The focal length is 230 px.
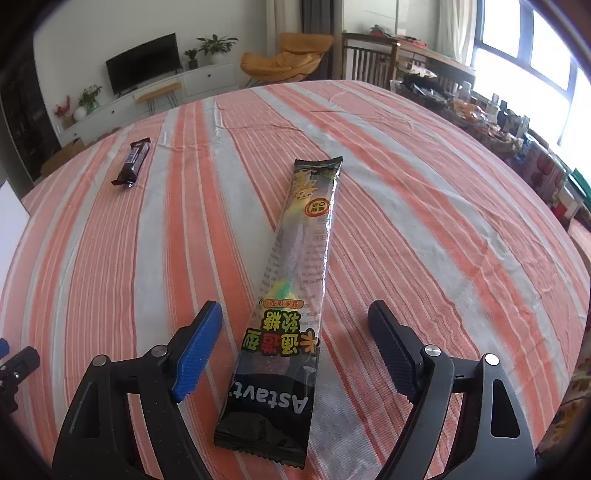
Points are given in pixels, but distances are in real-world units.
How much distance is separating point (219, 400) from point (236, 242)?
100 millimetres

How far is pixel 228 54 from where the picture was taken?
72.10 inches

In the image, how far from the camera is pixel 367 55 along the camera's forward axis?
138.5cm

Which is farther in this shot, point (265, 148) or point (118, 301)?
point (265, 148)

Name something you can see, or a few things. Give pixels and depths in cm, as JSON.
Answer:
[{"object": "dark bar", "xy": [132, 163], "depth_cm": 21.1}, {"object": "striped cloth", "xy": [425, 222], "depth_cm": 16.0}]

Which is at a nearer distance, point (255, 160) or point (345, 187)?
point (345, 187)

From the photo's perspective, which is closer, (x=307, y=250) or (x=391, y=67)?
(x=307, y=250)

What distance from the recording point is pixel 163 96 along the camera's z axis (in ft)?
5.889

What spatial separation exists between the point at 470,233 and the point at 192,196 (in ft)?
0.806

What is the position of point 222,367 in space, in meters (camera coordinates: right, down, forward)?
(-0.036, 0.064, 0.101)

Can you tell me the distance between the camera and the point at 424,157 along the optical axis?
0.741 ft

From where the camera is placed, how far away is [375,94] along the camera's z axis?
1.322 feet

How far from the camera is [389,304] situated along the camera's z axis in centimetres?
12.1

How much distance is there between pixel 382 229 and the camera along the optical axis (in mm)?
156

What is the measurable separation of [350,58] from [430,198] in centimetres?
226.3

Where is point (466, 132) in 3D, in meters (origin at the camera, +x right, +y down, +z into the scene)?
(0.441, -0.283, 0.398)

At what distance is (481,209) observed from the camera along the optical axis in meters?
0.171

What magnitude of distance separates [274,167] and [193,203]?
0.081 meters
